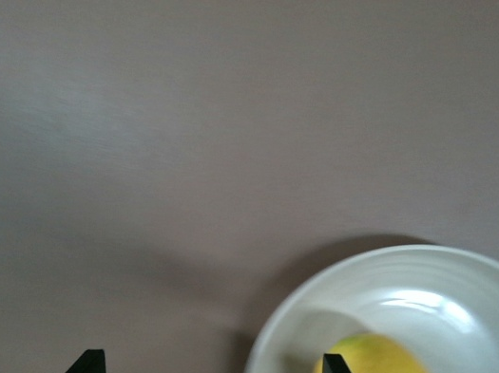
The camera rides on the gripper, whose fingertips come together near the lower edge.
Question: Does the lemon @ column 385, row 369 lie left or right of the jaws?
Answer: right

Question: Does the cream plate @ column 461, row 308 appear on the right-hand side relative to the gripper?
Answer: yep

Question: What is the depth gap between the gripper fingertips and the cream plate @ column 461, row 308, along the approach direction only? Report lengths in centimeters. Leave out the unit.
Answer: 6.1

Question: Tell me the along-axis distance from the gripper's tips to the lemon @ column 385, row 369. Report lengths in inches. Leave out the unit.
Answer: 0.8

